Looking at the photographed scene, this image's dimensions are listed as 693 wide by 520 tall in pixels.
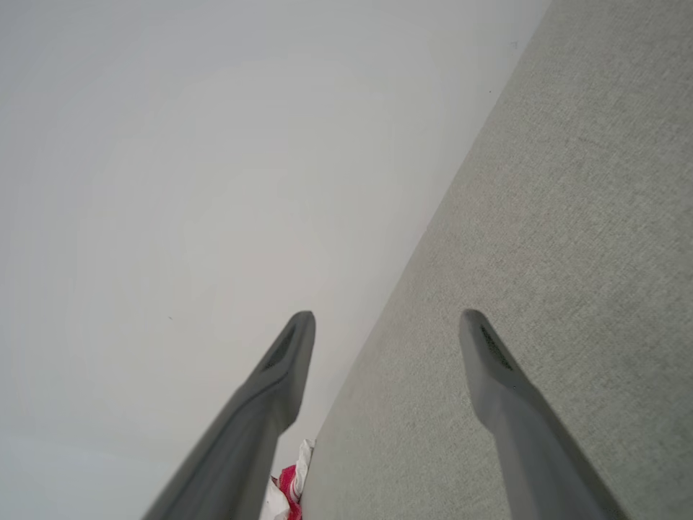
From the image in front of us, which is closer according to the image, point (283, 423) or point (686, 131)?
point (283, 423)

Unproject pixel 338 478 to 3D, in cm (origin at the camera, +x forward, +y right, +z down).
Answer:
(41.8, -1.0, 26.6)

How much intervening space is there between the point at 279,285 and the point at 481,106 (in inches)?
18.24

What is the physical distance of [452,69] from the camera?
1.688 ft

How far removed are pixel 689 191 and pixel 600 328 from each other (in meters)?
0.067

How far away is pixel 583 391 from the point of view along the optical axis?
0.149m

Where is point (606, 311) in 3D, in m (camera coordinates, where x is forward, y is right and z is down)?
(0.151, 0.119, 0.023)

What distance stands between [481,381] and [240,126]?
1.876 ft

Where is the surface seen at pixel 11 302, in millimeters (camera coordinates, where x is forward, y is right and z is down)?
(751, -668, 87)

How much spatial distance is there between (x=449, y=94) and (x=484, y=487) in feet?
1.680

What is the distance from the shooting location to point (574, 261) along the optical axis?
0.582ft

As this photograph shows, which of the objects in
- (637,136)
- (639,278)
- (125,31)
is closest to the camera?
(639,278)

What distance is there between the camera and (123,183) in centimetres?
62.3

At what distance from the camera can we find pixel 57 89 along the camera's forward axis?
0.560 m

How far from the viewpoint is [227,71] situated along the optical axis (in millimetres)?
536

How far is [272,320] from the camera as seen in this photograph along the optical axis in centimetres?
74.2

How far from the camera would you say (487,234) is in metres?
0.269

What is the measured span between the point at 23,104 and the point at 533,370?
0.757 m

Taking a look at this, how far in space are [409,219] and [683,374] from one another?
1.709ft

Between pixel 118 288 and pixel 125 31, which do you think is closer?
pixel 125 31

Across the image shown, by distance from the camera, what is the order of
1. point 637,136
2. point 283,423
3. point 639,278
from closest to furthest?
1. point 283,423
2. point 639,278
3. point 637,136

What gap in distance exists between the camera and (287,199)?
2.029ft

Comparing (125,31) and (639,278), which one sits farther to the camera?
(125,31)
